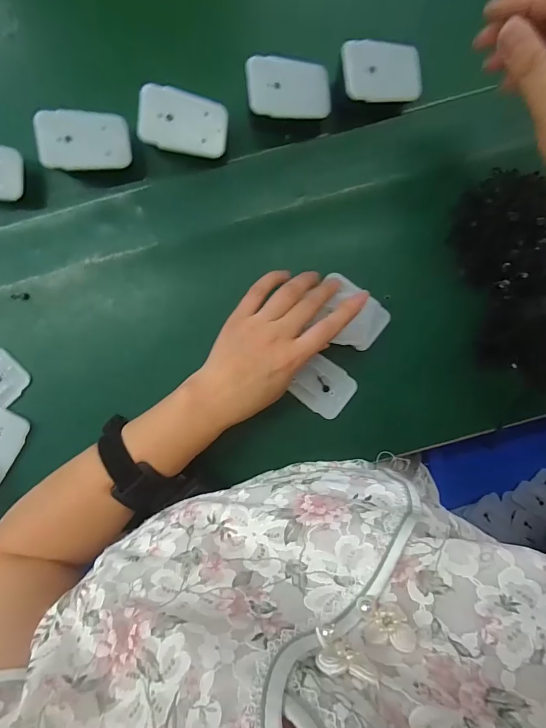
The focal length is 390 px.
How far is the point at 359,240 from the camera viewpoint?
0.383 meters

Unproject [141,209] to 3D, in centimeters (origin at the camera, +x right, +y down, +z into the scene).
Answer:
(-11.7, -13.7, 34.7)

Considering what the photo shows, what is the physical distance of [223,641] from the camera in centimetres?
16.4

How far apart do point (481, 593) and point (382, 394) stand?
256 mm

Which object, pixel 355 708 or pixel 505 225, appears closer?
pixel 355 708

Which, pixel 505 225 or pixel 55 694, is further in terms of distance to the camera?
pixel 505 225

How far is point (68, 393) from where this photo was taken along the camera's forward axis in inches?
14.24

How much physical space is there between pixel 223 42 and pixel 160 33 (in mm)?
102

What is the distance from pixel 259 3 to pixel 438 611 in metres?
0.834

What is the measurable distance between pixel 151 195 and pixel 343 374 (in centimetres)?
23.4

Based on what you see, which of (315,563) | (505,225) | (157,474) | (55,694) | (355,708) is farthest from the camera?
(505,225)

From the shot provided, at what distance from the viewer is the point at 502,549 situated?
0.193 meters

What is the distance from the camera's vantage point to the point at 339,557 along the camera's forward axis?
202 mm

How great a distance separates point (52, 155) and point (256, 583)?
1.121ft

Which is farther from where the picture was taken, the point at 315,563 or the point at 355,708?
the point at 315,563

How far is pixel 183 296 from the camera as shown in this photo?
1.188 feet

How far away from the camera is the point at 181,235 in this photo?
0.348 metres

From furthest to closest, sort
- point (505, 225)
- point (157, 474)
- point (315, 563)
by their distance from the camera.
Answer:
point (505, 225) > point (157, 474) > point (315, 563)

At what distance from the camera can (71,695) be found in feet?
0.541

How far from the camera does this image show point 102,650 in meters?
0.183

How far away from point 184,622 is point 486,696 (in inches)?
5.01

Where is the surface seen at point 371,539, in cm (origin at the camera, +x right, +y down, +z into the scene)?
(5.0, 8.9, 19.8)

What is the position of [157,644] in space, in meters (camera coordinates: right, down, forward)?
(-0.050, 0.121, 0.169)
